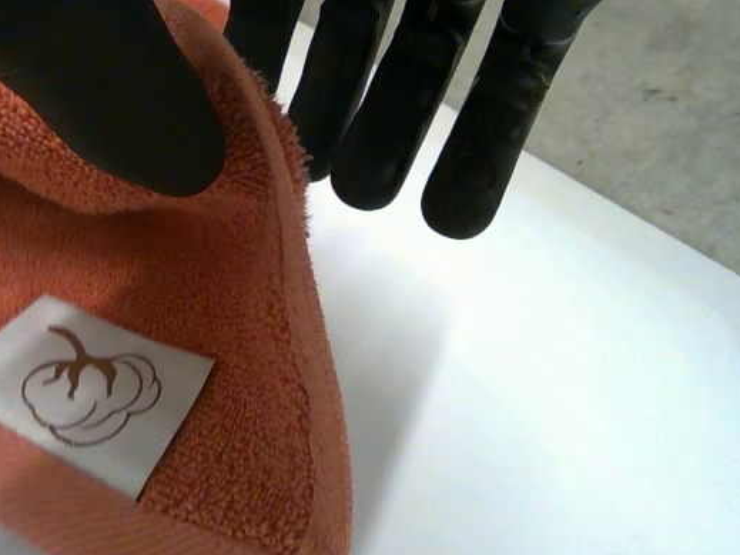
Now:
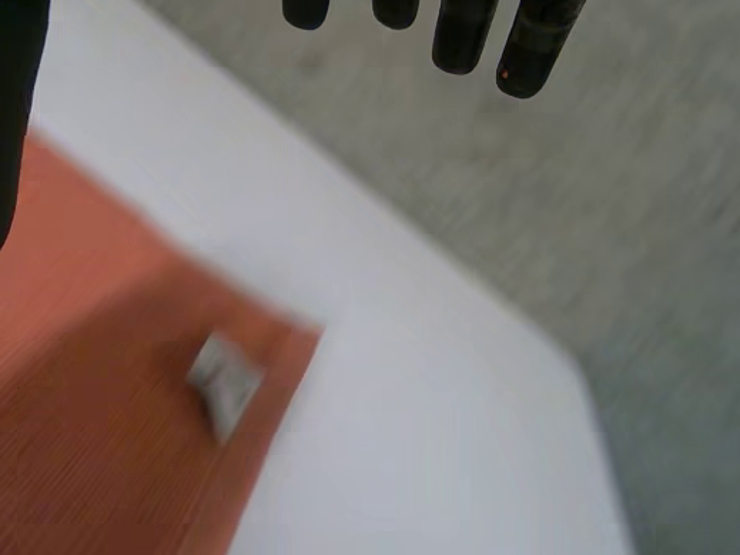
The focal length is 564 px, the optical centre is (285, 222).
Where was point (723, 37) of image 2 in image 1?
out of view
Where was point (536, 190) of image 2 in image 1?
[733, 121]
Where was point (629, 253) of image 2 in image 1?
out of view
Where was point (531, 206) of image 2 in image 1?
[727, 140]
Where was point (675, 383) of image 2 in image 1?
out of view
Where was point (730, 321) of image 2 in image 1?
out of view
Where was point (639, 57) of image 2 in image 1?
out of view
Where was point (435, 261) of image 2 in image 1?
[617, 217]
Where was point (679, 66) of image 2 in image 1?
out of view
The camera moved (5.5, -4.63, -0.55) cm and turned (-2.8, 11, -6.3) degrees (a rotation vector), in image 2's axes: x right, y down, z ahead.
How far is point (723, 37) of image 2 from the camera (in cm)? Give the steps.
Match in image 1: out of view, so can't triangulate
Estimated depth ≈ 49.7 cm
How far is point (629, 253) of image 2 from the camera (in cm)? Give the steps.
Match in image 1: out of view, so can't triangulate
Estimated depth ≈ 57.6 cm
